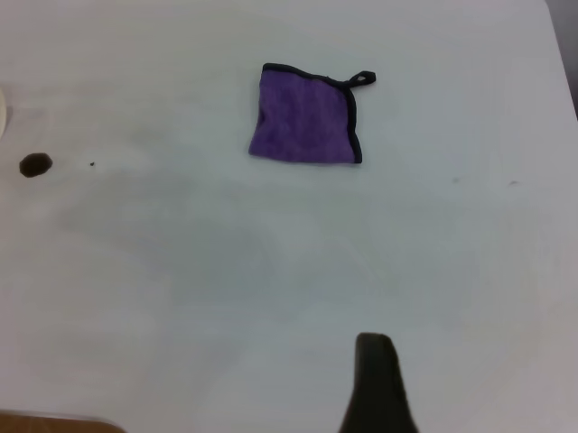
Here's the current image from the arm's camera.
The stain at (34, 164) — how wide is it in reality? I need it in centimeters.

I'd say 3.2 centimeters.

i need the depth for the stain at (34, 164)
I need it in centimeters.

Estimated at 55.6 centimeters.

